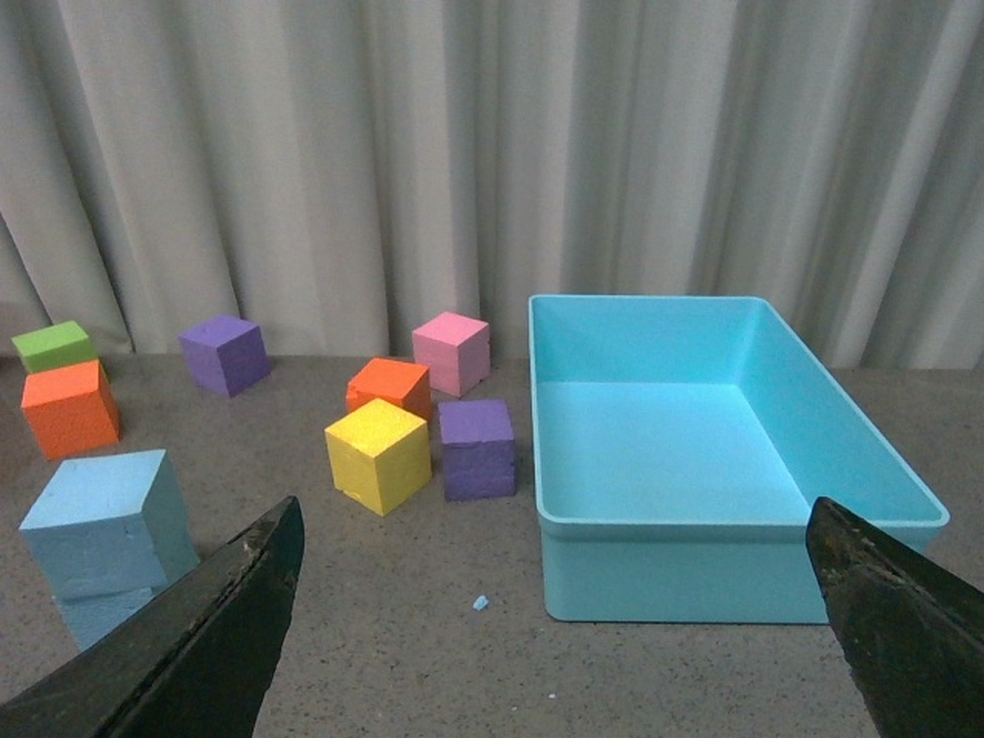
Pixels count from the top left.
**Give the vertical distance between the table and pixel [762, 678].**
0.0 centimetres.

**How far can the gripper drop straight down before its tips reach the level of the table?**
27.3 centimetres.

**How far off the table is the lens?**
34.3 centimetres.

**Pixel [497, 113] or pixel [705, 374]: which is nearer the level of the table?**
Pixel [705, 374].

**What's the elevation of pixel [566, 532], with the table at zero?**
9.1 centimetres.

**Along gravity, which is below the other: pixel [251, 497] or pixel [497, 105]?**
Pixel [251, 497].

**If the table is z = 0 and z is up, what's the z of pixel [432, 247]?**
13.0 centimetres.

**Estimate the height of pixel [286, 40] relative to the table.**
33.5 centimetres.

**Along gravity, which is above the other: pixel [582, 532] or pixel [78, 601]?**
Pixel [582, 532].

